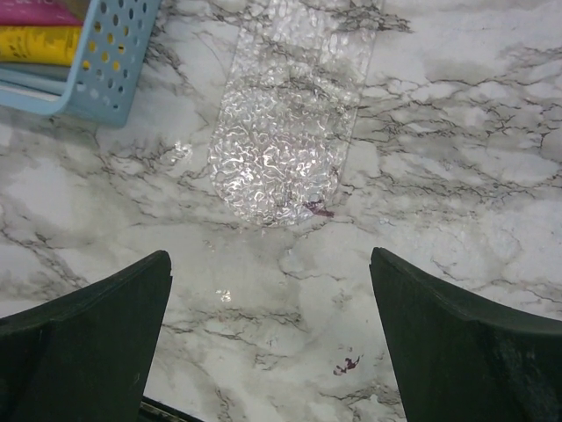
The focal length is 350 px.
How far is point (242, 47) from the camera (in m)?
0.31
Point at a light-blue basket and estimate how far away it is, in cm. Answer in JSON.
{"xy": [98, 94], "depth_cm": 26.6}
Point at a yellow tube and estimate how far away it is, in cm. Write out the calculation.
Pixel: (24, 44)
Edge pixels: (40, 26), (40, 63)
Size in the image = 63 − 26 = 37 px
Real size ≈ 3.1 cm
Distance = focal length × real size / size in the image = 350 × 3.1 / 37 = 29.3 cm
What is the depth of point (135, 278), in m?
0.11
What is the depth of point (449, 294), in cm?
9.1
